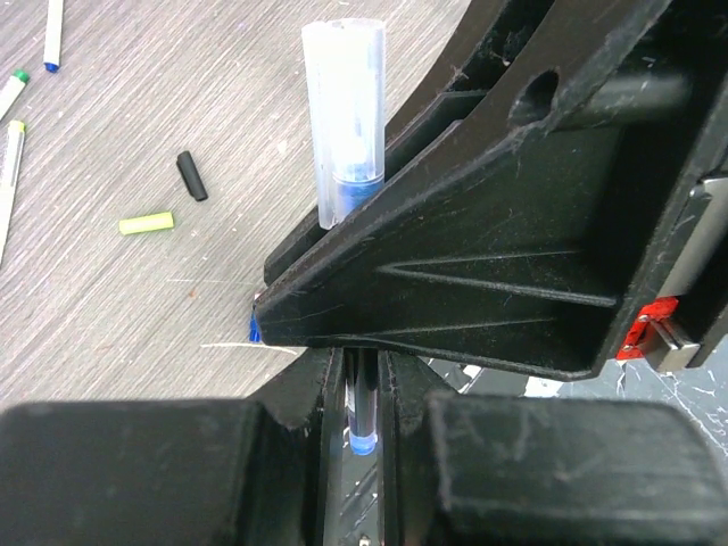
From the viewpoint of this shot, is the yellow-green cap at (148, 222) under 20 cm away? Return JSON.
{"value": false}

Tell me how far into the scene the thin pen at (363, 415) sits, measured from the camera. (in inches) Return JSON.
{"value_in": 5.5}

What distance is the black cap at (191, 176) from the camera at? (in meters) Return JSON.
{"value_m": 0.369}

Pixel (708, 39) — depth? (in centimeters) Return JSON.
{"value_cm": 5.7}

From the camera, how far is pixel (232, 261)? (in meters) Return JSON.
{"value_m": 0.379}

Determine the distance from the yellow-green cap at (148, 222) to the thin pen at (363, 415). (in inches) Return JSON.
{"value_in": 11.7}

